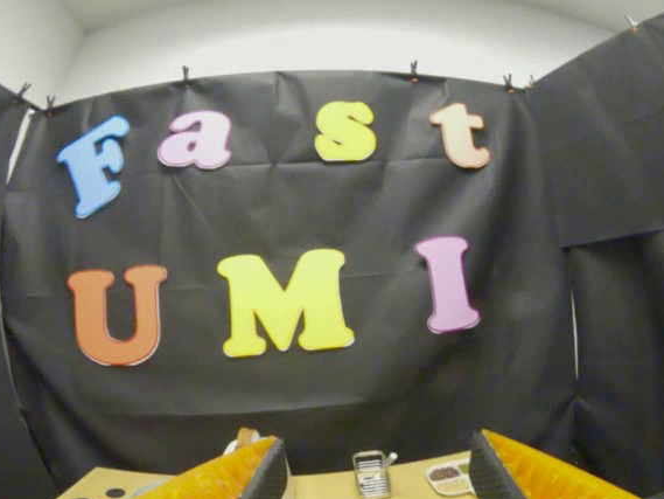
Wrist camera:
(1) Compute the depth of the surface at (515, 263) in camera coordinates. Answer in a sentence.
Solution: The surface at (515, 263) is at a depth of 1.089 m.
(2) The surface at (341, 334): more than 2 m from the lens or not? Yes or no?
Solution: No.
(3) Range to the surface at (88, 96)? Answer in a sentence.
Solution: The photo places the surface at (88, 96) at a depth of 1.232 m.
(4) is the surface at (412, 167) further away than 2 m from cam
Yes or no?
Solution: No.
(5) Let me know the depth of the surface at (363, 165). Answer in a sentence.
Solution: The depth at the surface at (363, 165) is 1.149 m.
